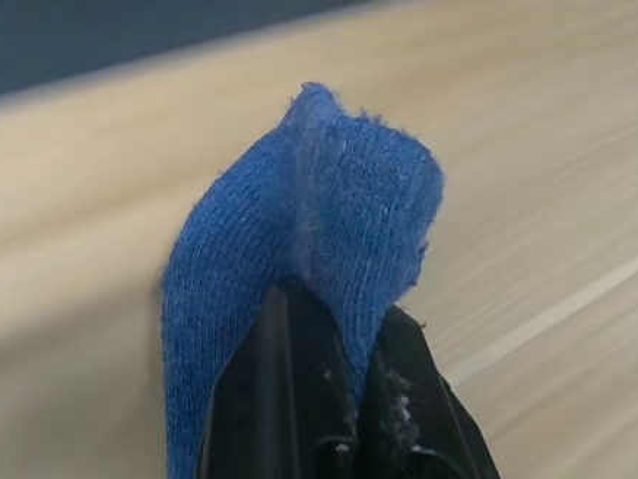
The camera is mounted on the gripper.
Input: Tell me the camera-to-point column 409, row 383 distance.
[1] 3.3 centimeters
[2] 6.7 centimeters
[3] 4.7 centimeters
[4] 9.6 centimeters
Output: 2
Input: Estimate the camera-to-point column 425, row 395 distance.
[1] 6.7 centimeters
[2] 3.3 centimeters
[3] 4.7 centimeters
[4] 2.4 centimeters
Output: 1
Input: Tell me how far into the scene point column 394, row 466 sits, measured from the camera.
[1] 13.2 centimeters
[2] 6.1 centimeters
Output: 2
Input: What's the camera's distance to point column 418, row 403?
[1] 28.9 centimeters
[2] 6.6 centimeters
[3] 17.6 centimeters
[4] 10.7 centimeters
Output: 2
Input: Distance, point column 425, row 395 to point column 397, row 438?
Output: 0.7 centimeters
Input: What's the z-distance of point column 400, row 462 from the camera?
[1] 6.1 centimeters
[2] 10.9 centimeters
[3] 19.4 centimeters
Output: 1
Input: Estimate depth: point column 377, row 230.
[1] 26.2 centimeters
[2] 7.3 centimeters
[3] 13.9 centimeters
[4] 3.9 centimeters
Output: 2
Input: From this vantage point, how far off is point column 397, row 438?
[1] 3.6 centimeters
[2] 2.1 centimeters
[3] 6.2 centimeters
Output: 3
